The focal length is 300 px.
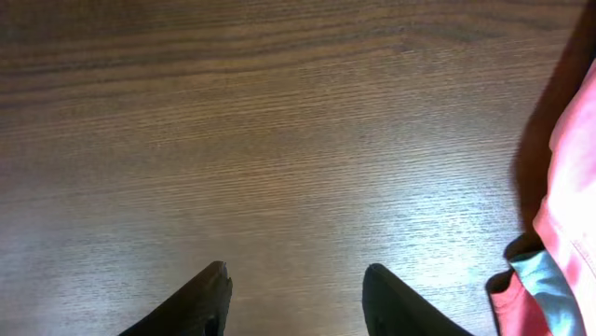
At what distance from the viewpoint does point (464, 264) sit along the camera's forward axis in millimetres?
241

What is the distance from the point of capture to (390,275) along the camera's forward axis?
82 millimetres

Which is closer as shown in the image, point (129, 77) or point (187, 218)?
point (129, 77)

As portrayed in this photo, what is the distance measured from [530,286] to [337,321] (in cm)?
15.6

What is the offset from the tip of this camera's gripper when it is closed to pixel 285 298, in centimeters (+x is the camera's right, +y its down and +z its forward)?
(-0.8, 7.4, 15.5)

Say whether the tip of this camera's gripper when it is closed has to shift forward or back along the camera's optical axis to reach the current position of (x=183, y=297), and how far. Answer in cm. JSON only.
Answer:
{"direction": "back", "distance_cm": 2.6}

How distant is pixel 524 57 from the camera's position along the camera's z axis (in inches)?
7.83

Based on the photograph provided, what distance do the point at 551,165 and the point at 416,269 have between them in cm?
11.8

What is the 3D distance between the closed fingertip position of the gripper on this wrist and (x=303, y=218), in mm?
136

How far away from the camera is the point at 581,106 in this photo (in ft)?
0.614

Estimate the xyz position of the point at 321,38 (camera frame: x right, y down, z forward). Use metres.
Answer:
(0.017, -0.083, 0.197)

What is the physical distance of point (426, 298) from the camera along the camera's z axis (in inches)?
9.82

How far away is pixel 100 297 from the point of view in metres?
0.250

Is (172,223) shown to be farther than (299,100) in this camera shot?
Yes

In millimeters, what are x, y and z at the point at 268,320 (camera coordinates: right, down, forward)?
(-23, 130, 256)

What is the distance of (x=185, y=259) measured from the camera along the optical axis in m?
0.240

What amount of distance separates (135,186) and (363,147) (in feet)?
0.559

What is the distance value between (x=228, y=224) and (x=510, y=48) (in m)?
0.232

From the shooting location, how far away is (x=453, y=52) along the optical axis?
0.198m

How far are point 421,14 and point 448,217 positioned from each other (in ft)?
0.477

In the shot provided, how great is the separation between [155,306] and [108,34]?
21.2 cm

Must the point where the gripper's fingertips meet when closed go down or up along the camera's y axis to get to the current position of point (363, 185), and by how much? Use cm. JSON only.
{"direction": "up", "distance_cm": 2.1}

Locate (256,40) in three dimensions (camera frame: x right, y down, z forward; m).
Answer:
(-0.025, -0.082, 0.197)

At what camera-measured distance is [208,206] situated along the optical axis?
228 mm
